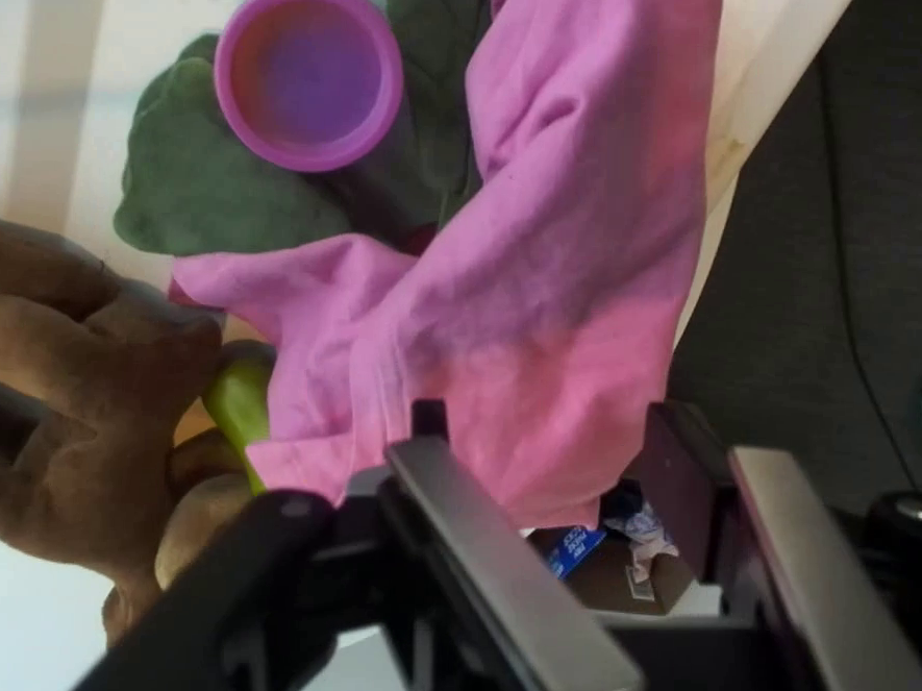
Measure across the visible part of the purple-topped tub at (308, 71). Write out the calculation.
Actual span ~ 5.1 cm
Edges: (224, 116), (392, 32)
Span in pixels = sqrt((392 - 224)**2 + (116 - 32)**2) = 188 px
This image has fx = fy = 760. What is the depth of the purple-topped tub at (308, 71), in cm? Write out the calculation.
Distance from the camera = focal length * actual span / span in pixels = 760 * 5.1 / 188 = 20.6 cm
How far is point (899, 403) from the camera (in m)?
1.502
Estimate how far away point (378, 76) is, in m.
0.212
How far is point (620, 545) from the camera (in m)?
1.596
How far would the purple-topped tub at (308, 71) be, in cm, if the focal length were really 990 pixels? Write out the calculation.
Distance from the camera = focal length * actual span / span in pixels = 990 * 5.1 / 188 = 26.9 cm
